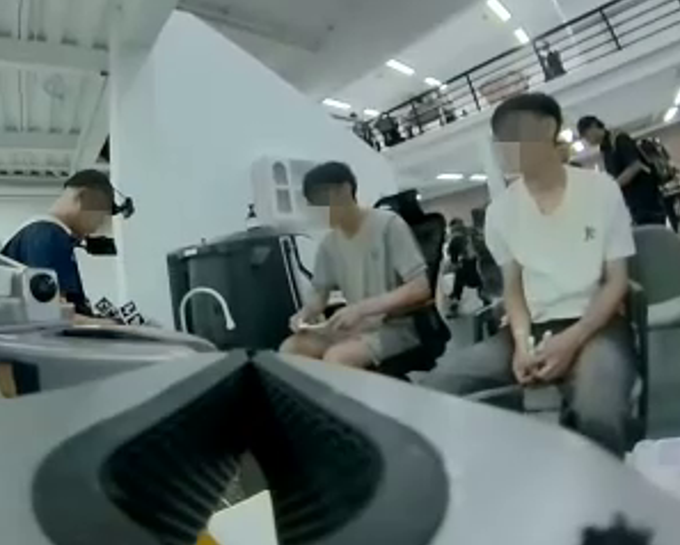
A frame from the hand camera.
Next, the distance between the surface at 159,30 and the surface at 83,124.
About 1.87 m.
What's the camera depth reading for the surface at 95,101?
Depth: 2.07 m.
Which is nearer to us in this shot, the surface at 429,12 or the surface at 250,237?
The surface at 250,237 is the nearer one.
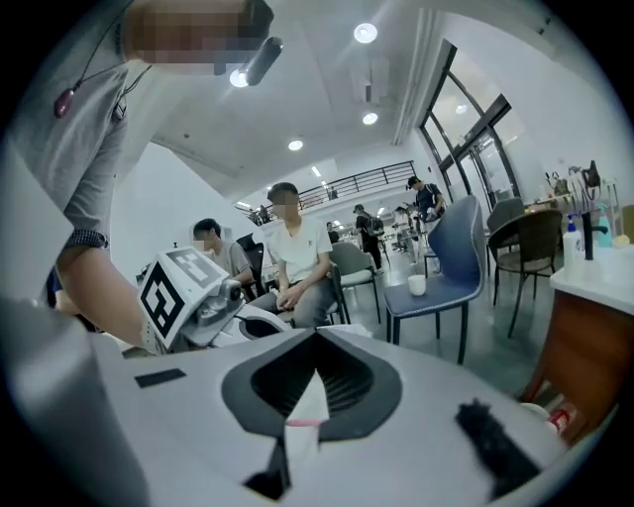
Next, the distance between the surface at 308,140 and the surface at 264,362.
About 7.15 m.
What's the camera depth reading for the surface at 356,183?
Depth: 5.80 m.
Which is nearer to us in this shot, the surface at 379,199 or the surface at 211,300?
The surface at 211,300 is the nearer one.
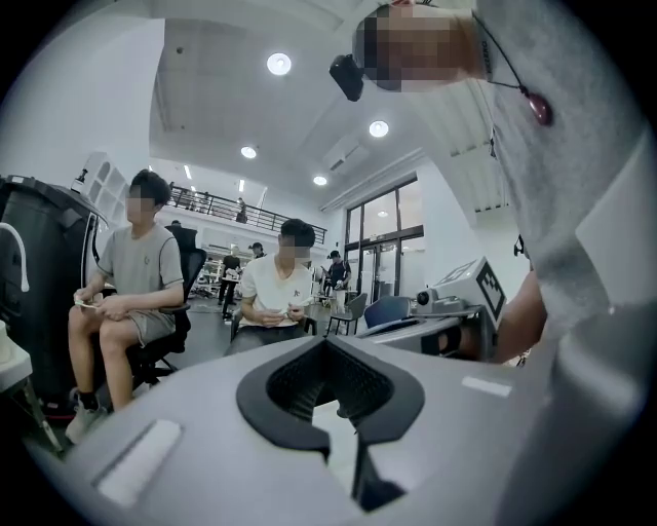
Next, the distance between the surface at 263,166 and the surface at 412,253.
About 6.44 m.
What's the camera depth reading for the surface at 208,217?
Depth: 4.71 m.
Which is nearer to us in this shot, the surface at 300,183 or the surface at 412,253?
The surface at 412,253 is the nearer one.
